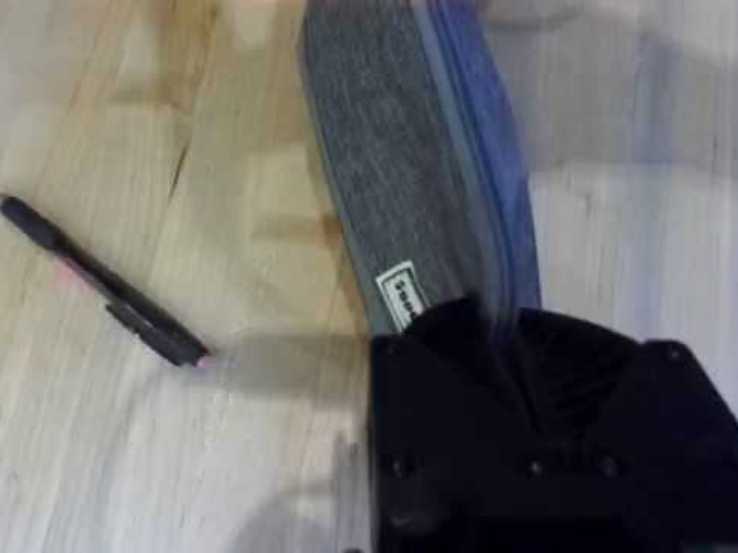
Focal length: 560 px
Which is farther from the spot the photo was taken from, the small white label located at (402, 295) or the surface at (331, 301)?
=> the surface at (331, 301)
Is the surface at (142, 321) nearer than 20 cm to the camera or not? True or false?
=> false
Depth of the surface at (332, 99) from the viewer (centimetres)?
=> 22.8 cm
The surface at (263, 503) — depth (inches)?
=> 9.9 in
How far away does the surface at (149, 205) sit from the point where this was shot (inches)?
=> 11.1 in
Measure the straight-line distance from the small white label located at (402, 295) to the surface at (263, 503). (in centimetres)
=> 11.8 cm
